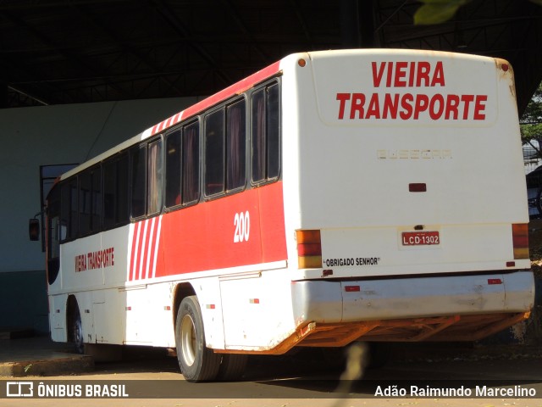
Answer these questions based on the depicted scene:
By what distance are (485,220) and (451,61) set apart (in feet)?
5.08

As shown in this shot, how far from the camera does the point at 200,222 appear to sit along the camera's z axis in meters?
9.68

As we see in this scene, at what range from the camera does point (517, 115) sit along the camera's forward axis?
28.2ft

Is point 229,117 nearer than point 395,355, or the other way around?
point 229,117

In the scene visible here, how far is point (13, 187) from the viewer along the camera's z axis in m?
25.2

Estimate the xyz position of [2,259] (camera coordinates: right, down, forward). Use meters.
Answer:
(-7.62, 1.58, 24.75)

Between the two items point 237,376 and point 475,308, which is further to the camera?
point 237,376

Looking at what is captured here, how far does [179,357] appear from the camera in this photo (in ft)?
33.4

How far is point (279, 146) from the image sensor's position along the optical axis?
7984 millimetres

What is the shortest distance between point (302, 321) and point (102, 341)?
268 inches

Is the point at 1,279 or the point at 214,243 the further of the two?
the point at 1,279

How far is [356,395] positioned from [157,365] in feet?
18.2

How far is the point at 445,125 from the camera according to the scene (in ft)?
27.0

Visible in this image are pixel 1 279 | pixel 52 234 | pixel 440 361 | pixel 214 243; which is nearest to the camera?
pixel 214 243

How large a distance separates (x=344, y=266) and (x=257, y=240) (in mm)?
1051

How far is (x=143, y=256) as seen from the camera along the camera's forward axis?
454 inches

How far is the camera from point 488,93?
8.41 m

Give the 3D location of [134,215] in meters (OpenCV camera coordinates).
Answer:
(-1.88, 0.17, 11.96)

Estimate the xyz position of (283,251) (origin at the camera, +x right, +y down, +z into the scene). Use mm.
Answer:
(109, 426, 7750)

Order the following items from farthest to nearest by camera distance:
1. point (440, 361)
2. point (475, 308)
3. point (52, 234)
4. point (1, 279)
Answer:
1. point (1, 279)
2. point (52, 234)
3. point (440, 361)
4. point (475, 308)

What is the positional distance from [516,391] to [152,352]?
8767mm

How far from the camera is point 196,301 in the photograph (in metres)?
9.76

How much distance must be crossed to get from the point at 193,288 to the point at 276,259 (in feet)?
7.38
